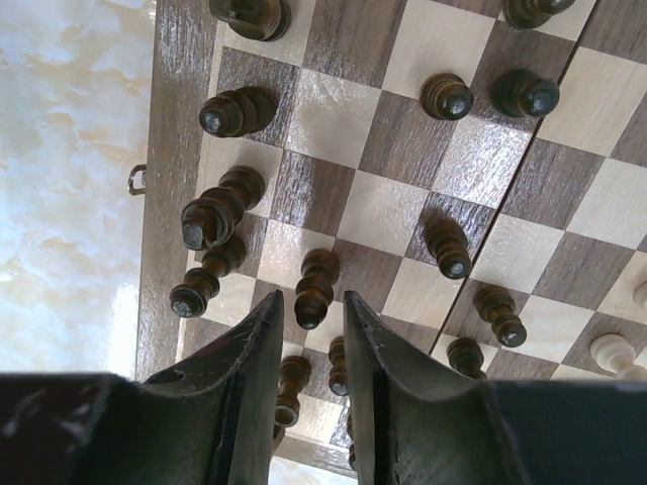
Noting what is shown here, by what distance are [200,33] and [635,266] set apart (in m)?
0.19

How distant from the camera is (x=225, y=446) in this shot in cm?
5.8

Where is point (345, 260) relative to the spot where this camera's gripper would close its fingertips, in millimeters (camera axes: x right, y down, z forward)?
(13, -14, 24)

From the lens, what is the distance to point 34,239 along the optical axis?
0.22 m

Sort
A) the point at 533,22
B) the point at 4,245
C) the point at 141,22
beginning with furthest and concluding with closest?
the point at 4,245
the point at 141,22
the point at 533,22

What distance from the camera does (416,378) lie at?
0.07 m

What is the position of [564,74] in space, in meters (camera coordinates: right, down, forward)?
(0.083, -0.059, 0.135)

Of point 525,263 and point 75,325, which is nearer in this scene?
point 525,263

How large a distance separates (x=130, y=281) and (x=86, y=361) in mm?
75

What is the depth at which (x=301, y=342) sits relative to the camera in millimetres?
195

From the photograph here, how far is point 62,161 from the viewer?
19.6 centimetres

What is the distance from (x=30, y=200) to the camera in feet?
0.68

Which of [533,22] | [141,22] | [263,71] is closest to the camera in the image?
[533,22]

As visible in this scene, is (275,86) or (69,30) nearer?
(275,86)

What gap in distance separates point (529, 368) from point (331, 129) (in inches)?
5.66

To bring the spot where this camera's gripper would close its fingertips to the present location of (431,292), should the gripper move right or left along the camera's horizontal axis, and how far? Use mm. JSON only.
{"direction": "right", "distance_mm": 51}

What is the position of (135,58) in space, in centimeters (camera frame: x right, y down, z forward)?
(-8.2, -8.2, 17.2)

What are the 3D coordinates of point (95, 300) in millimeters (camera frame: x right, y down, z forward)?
(-134, 32, 230)

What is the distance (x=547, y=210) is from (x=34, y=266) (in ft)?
0.87

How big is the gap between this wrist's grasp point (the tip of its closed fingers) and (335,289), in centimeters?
3.2

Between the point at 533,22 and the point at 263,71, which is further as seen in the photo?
the point at 263,71

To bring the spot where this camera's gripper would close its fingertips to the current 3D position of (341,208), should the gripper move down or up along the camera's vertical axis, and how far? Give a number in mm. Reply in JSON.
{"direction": "up", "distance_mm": 35}

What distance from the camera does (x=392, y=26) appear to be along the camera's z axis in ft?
0.44

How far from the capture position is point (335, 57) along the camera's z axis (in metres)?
0.14

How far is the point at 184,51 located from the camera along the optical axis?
0.478 feet

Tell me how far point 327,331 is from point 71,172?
5.95 inches

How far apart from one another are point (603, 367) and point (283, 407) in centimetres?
14.2
